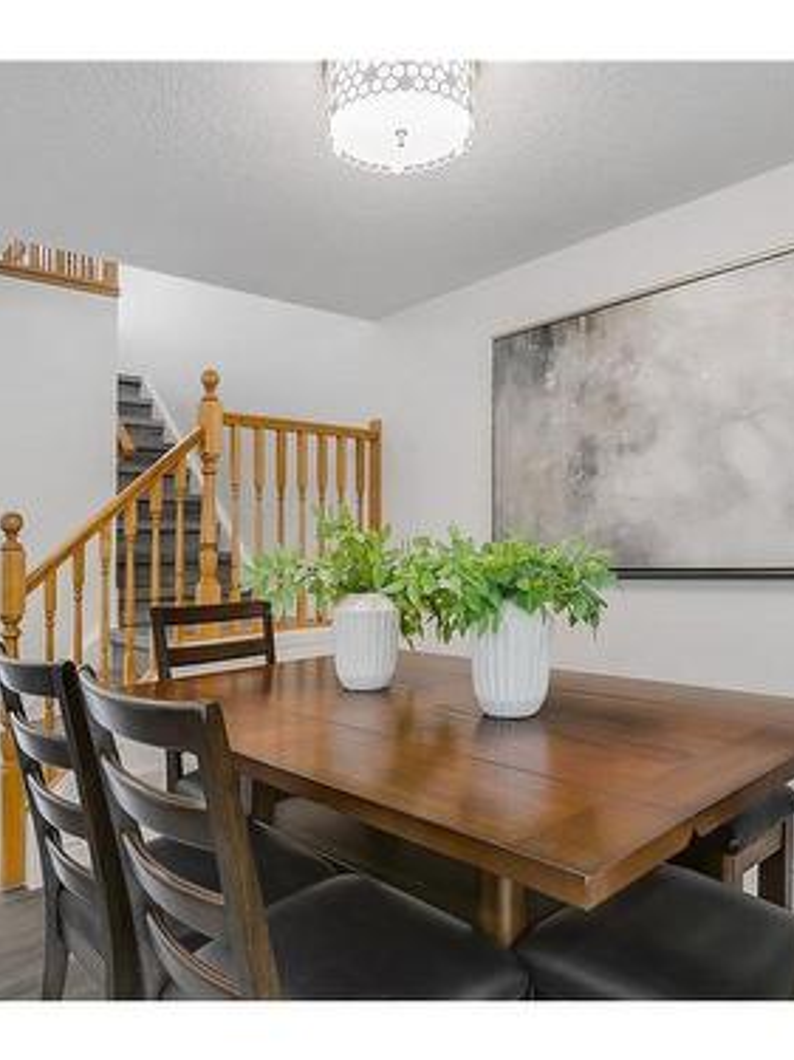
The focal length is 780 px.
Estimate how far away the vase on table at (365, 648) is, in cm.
178.4
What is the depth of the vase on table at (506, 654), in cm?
151.4
